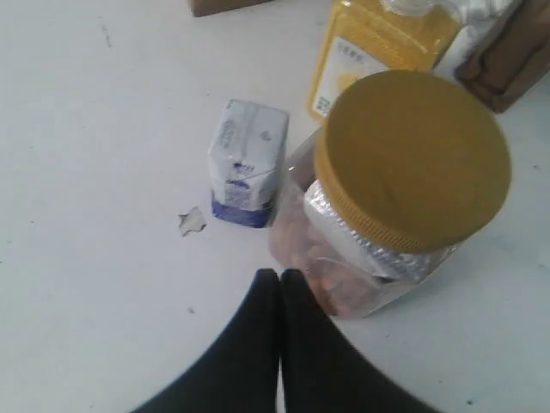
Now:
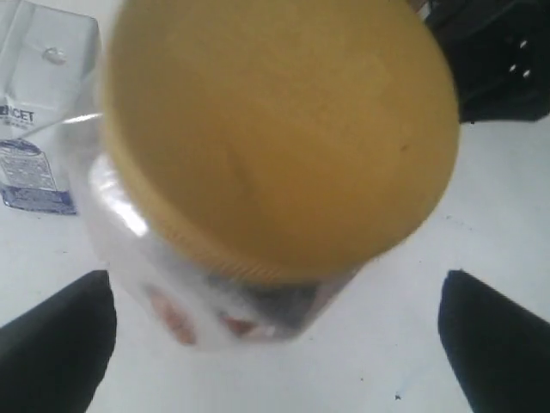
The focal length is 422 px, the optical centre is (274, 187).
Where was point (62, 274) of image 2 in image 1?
[242, 264]
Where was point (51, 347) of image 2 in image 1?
on the gripper
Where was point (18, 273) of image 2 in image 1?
[217, 259]
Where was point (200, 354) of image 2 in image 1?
hidden
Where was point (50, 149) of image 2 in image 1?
[255, 187]
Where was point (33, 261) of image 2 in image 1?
[226, 253]
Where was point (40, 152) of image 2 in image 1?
[249, 188]
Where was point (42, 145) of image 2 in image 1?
[252, 184]
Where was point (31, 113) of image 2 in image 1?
[253, 167]
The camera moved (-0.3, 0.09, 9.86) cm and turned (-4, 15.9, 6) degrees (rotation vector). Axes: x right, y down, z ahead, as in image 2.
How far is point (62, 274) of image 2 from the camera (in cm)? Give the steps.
Match in image 1: (242, 264)
Lens distortion: small
With the camera's turn undone = (242, 264) rotated by (4, -15.9, -6) degrees = (127, 247)
Shift in x = 127 - 62 = 65 px
Pixels from centre = 127 - 274 = -147 px
Depth = (focal length * move right - pixels from centre * move ahead) / shift = (422 * (-0.3) - (-147) * 9.86) / 65 = (-126.6 - (-1449.42)) / 65 = 1322.82 / 65 = 20.4 cm
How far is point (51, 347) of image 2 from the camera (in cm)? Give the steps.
Match in image 1: it moves with the camera, so can't triangulate
Estimated depth ~ 8.8 cm
